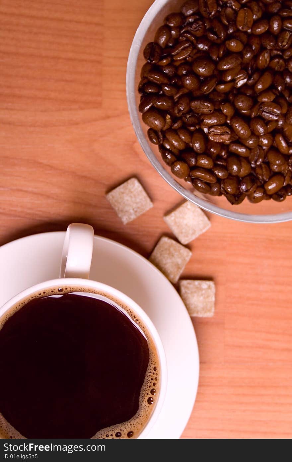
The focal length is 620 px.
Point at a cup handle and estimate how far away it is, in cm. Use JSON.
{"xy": [77, 251], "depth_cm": 25.0}
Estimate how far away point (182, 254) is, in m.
0.307
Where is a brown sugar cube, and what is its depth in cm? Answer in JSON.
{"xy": [129, 200], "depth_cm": 30.2}
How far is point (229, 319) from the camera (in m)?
0.314
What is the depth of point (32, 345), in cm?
26.3
